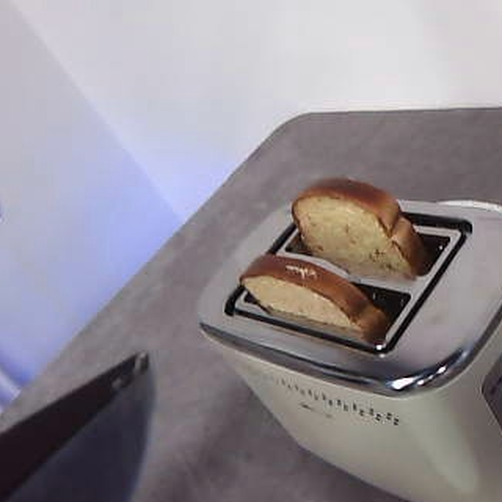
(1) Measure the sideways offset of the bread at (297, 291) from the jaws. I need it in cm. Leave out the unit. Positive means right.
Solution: -2.4
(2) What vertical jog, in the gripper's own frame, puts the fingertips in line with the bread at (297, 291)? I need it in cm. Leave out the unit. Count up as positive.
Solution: -12.6
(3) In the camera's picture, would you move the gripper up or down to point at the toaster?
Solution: down
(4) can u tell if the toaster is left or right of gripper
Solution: right
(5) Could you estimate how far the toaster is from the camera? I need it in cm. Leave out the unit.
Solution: 41.6
